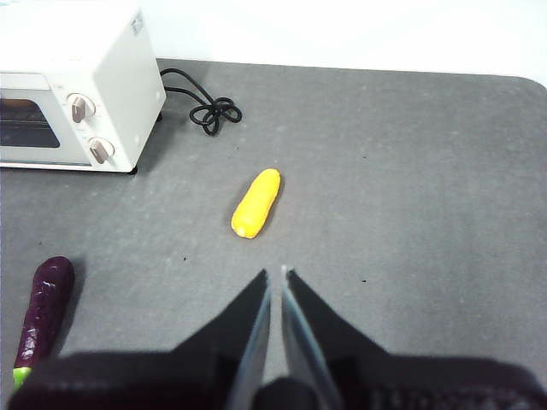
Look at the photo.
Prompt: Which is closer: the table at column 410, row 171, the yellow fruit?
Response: The yellow fruit

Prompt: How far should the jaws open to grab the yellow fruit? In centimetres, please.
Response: 4.7 cm

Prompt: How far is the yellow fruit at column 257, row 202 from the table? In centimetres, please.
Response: 27.1 cm

